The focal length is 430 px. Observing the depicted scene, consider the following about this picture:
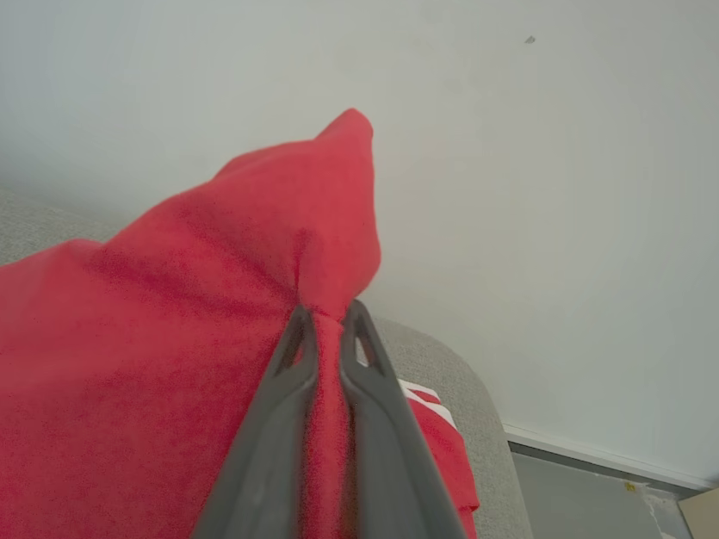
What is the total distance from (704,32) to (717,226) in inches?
7.60

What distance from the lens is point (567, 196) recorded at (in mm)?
409

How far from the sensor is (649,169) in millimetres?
390

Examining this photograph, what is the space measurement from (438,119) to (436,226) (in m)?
0.105

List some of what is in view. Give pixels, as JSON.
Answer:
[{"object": "garment", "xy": [95, 372]}]

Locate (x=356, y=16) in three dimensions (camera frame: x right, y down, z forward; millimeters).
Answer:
(-2, -187, 324)

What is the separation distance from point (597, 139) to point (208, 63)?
1.086 ft

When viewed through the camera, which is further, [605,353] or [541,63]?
[605,353]

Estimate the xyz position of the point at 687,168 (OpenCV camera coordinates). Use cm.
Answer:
(29.4, -9.1, 38.7)

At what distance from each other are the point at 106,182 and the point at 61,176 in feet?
0.144

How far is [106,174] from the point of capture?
1.327 feet

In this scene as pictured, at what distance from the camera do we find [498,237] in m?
0.438

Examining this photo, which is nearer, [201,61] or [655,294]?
[201,61]

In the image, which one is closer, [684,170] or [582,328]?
[684,170]

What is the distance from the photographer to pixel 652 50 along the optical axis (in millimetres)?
332

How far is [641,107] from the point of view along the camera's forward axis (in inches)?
14.09

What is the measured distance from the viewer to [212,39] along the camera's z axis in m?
0.334

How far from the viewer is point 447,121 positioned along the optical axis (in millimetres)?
370
